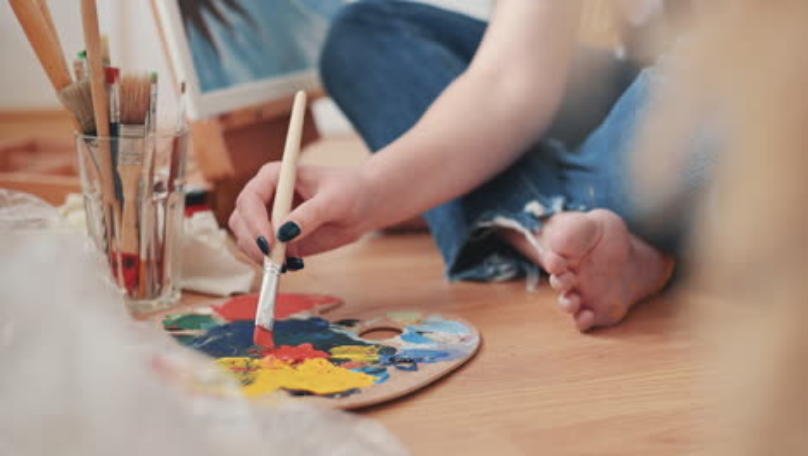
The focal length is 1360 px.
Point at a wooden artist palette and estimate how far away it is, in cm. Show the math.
Location: (325, 349)
Endpoints: (163, 325), (470, 356)
Span in pixels = √((470 - 163)² + (356 - 325)²) = 309 px
True span ≈ 26.5 cm
Depth = focal length × true span / span in pixels = 1360 × 26.5 / 309 = 116.6 cm
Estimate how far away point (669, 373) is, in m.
1.159
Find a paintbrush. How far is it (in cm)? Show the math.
Location: (278, 216)
Endpoints: (261, 344), (301, 92)
Span in pixels = √((301 - 261)² + (344 - 92)²) = 255 px
True span ≈ 21.9 cm
Depth = focal length × true span / span in pixels = 1360 × 21.9 / 255 = 116.8 cm
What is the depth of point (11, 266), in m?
0.949
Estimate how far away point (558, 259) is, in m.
1.205
